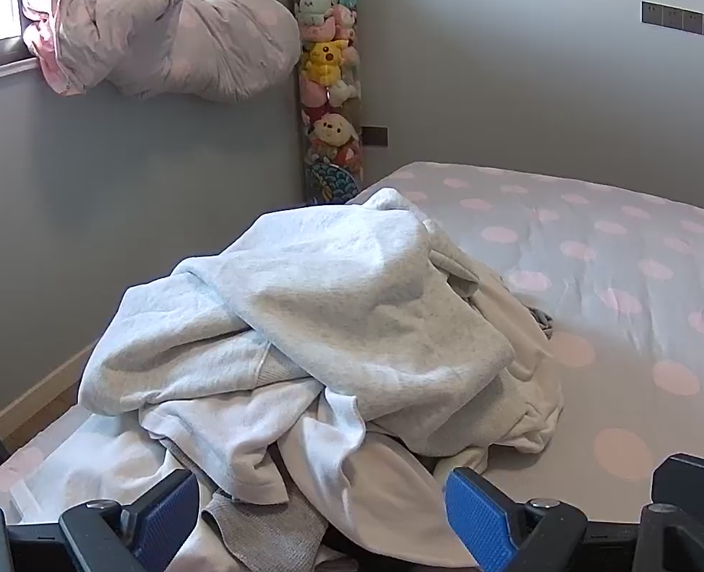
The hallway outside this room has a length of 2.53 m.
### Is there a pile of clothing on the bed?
Yes, a pile of clothing is lying on the bed.

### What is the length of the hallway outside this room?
The hallway outside this room is 2.53 m long.

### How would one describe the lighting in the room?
Soft, somewhat dim indoor daylight

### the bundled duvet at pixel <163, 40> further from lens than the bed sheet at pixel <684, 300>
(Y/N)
Y

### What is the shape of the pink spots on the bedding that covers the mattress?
Round or oval

